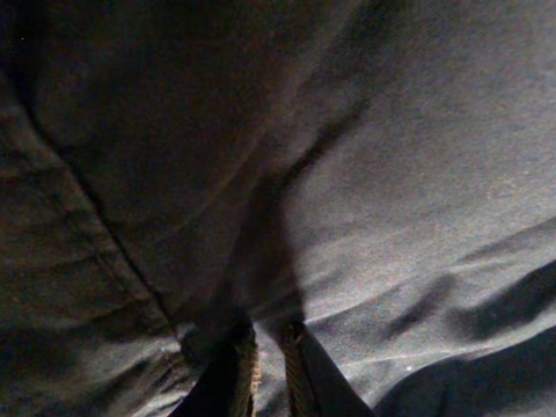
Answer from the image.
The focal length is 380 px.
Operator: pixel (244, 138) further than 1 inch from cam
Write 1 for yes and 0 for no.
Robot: 1
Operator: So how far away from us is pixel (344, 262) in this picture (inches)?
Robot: about 3.5 inches
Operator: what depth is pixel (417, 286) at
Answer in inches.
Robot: about 4.3 inches
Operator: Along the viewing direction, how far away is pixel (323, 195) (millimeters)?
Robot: about 75 millimeters
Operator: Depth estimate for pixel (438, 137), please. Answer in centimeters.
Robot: about 7.6 centimeters
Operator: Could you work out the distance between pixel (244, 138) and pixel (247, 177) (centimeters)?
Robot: about 0.8 centimeters
